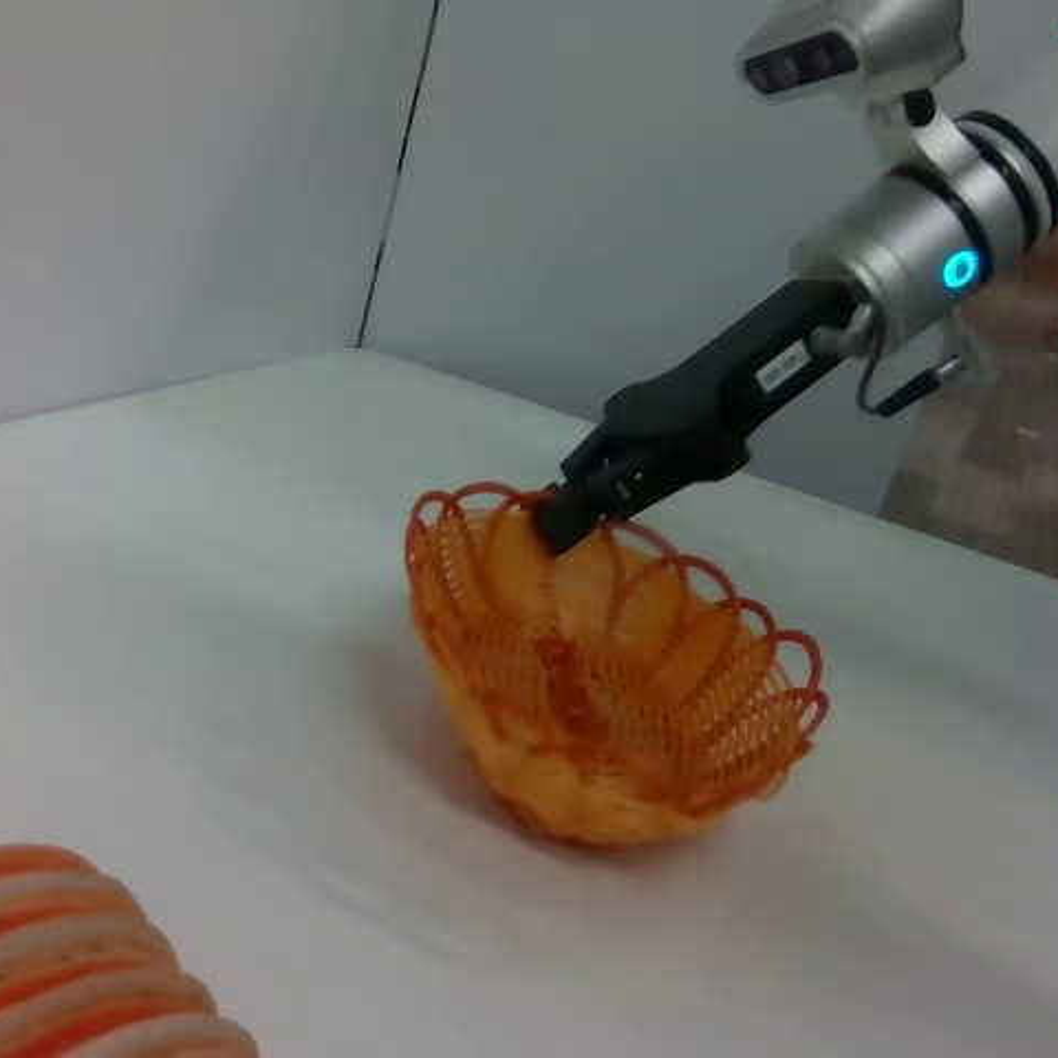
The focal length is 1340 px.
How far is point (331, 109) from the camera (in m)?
0.78
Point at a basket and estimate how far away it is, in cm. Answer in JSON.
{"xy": [627, 706], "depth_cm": 44.9}
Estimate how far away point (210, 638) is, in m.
0.46
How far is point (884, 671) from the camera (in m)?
0.57
